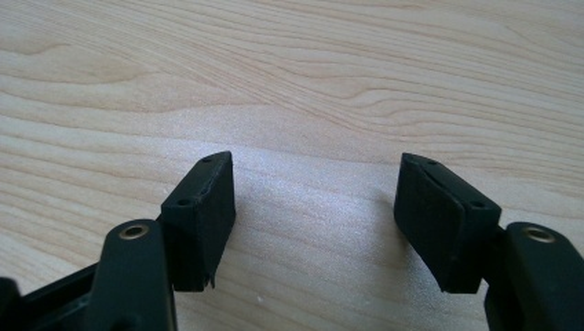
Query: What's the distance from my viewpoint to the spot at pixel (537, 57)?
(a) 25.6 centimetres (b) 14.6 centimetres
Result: (b)
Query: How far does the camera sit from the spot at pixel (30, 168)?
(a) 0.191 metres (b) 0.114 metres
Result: (b)
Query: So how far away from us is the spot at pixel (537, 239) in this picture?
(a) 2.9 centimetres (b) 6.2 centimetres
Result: (b)
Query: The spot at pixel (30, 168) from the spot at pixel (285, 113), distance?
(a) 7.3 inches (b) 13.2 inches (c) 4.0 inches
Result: (c)
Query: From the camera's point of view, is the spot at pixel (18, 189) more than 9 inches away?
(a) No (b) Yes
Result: (a)
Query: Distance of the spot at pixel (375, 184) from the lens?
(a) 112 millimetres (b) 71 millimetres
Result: (a)
